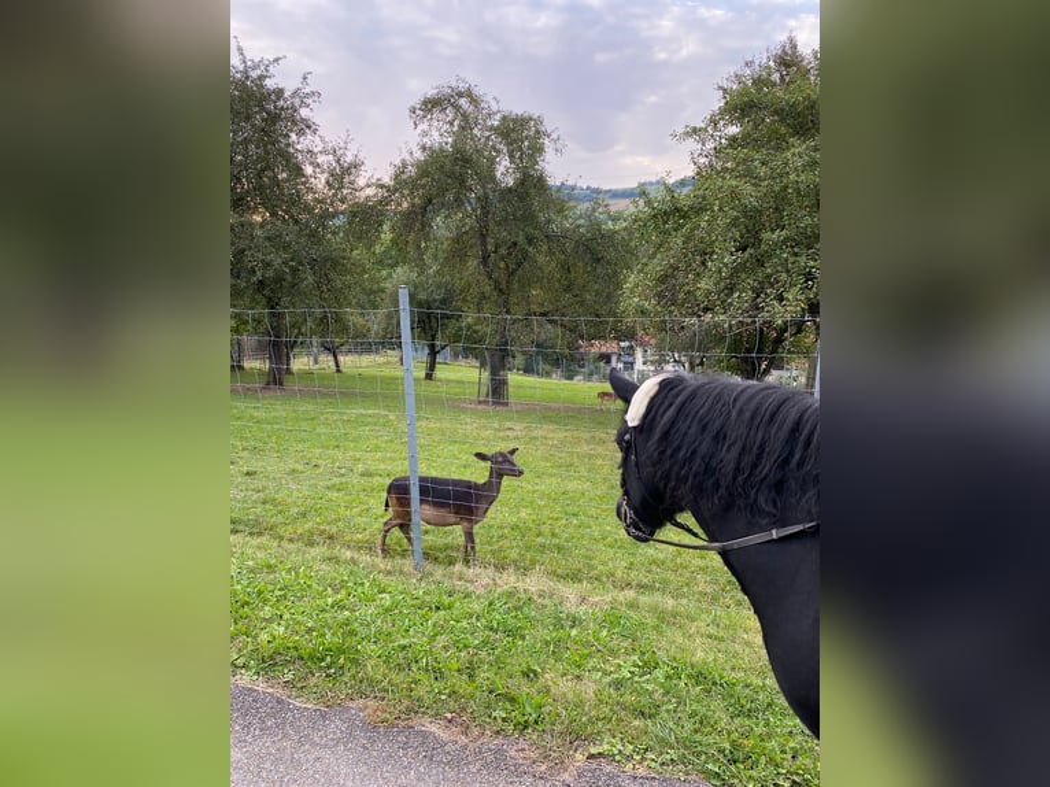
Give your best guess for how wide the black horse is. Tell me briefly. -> Something like 2.2 feet.
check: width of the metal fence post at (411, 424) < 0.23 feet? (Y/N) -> Y
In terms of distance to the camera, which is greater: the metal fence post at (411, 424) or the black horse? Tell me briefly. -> Looks like the metal fence post.
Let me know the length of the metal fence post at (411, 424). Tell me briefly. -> 5.8 feet or so.
